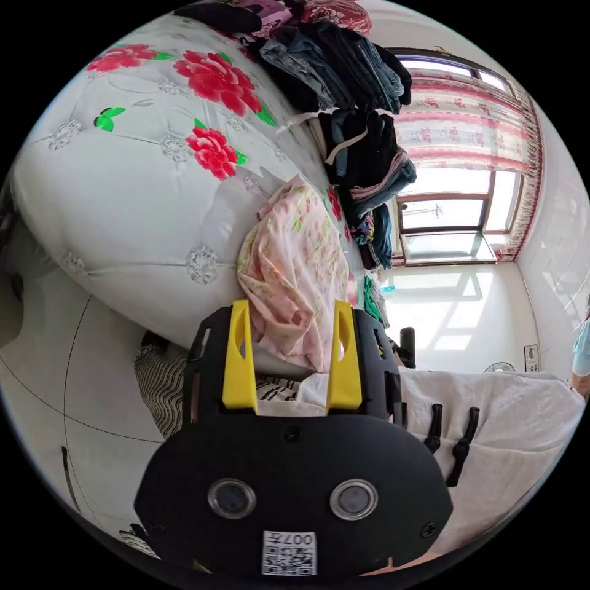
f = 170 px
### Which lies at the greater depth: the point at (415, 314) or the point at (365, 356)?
the point at (415, 314)

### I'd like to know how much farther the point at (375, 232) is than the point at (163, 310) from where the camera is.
~25.6 inches

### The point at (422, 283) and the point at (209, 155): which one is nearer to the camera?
the point at (209, 155)

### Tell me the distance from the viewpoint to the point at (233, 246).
~6.4 inches

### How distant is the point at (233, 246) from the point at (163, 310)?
~3.5 inches

